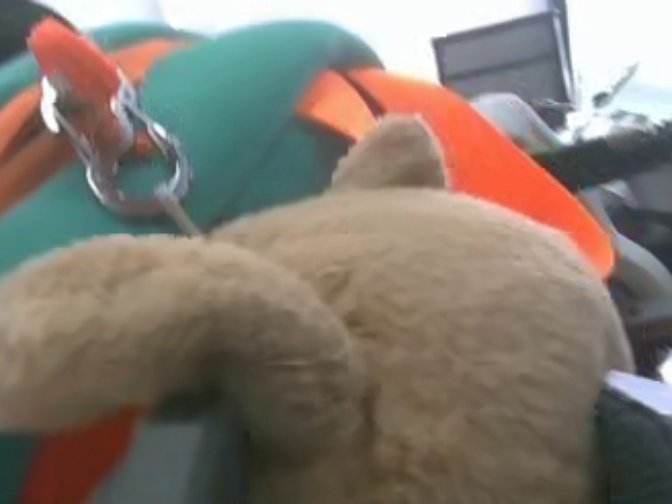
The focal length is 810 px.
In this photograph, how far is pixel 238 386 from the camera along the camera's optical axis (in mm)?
84

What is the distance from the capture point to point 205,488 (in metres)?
0.068

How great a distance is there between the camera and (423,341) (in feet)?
0.296

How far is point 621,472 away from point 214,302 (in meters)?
0.048

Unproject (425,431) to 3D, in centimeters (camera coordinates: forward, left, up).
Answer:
(8.7, -1.0, -2.0)

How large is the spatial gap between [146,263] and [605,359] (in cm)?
5.6

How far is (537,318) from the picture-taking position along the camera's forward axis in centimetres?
9.4

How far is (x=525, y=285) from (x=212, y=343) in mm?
38

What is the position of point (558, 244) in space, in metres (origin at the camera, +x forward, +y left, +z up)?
(0.107, -0.029, 0.001)

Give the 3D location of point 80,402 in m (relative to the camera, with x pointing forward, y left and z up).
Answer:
(0.080, 0.026, -0.015)

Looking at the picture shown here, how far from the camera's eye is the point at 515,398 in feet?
0.293

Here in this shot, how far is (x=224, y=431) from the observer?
0.078m

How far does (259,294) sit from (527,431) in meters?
0.033

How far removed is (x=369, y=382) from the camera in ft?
0.292

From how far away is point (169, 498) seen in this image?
67 millimetres

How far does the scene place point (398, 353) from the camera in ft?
0.295
